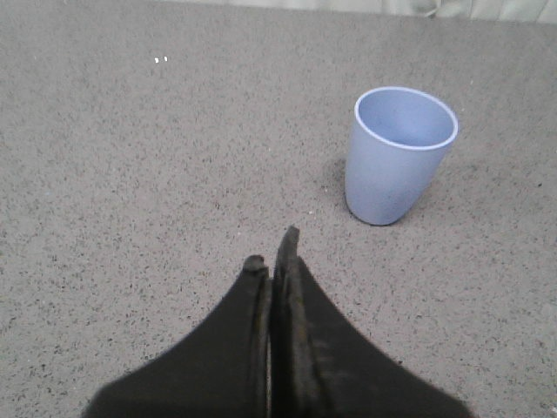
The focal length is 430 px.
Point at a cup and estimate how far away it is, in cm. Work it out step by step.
Location: (405, 130)
Endpoints: (390, 223), (410, 89)
Span in the image = √((410 − 390)² + (223 − 89)²) = 135 px
True span ≈ 11.7 cm
Depth = focal length × true span ÷ span in the image = 430 × 11.7 ÷ 135 = 37.3 cm
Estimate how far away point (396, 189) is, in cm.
33.9
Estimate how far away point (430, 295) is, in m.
0.343
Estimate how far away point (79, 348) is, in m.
0.296
